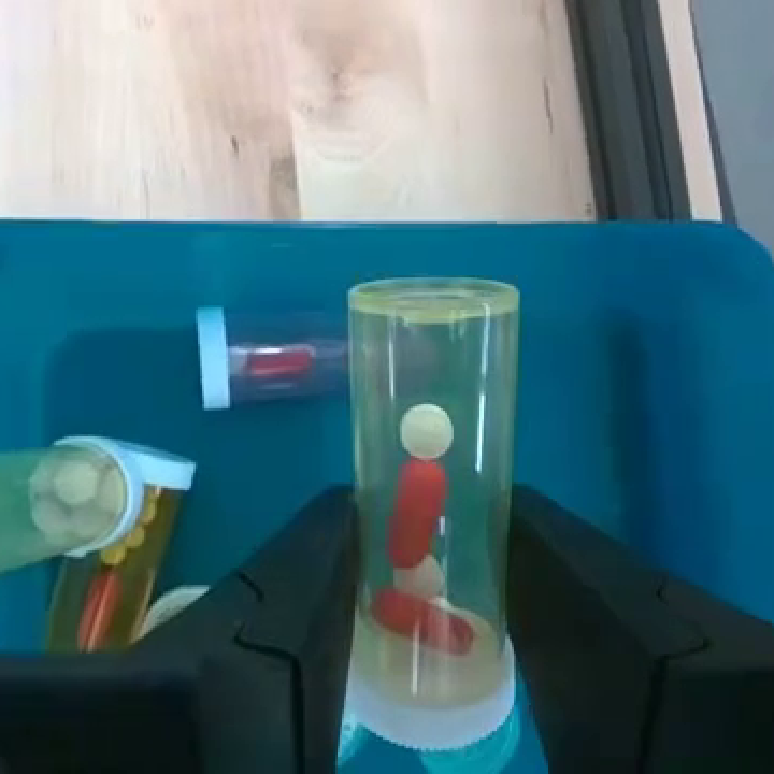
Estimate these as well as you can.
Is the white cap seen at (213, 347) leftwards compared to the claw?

Yes

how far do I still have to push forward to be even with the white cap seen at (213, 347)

Something like 7.0 cm.

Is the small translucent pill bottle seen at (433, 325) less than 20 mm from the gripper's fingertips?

No

